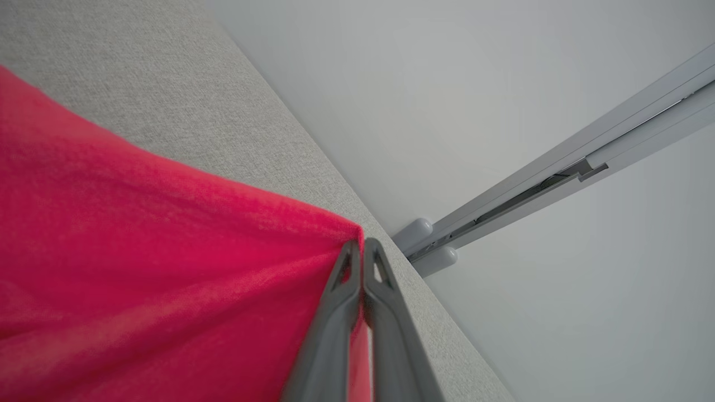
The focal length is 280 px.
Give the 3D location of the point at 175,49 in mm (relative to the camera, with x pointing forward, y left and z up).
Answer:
(235, 156, 132)

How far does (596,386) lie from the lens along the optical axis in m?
0.454

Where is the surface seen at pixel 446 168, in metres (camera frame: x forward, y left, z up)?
(0.451, -0.146, 0.053)

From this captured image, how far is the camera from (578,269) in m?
0.409

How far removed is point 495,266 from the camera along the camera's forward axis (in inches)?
18.74

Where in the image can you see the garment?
[140, 268]

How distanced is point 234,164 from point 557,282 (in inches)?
19.31

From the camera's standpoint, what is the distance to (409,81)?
1.392ft

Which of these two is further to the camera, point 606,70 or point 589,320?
point 589,320

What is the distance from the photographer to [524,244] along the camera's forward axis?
1.443ft

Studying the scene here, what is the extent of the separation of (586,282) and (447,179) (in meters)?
0.257

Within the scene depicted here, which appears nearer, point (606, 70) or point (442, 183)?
point (606, 70)

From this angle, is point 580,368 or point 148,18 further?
point 580,368

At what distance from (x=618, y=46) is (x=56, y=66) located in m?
0.498

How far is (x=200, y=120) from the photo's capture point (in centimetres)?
21.4

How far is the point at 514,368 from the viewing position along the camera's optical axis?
21.05 inches

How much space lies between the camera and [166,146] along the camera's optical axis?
0.609 ft

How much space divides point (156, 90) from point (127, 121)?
40 mm
